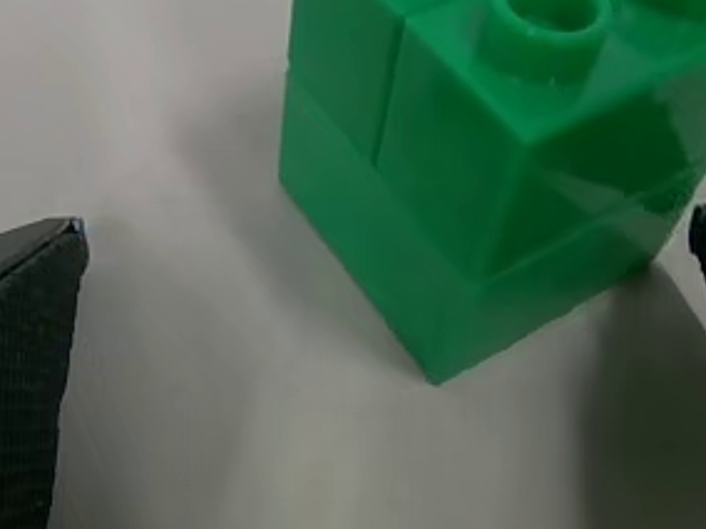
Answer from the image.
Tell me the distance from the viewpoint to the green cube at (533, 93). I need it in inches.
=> Approx. 2.9 in.
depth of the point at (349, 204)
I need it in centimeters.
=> Approx. 9.8 cm.
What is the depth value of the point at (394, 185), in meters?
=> Approx. 0.088 m.
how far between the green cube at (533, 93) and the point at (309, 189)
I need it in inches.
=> Approx. 1.4 in.
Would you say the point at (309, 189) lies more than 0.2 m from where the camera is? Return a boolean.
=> False
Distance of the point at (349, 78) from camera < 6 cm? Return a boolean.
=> False
